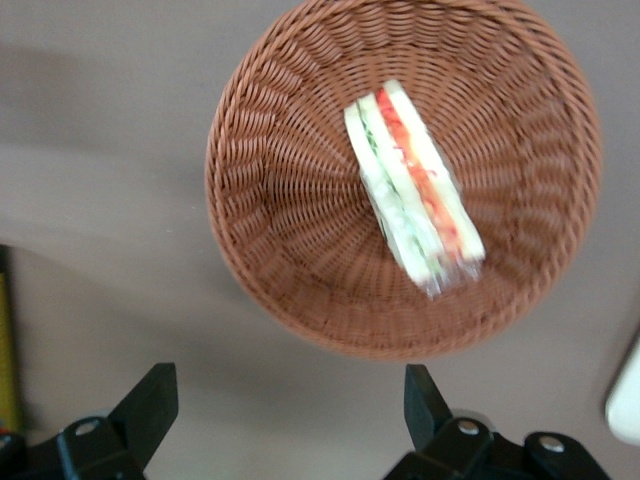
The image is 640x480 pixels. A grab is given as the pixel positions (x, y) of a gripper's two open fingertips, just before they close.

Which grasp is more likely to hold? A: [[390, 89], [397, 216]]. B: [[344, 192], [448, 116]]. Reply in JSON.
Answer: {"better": "B", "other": "finger_hits_object"}

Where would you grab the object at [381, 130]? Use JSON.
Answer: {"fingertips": [[369, 235], [480, 191]]}

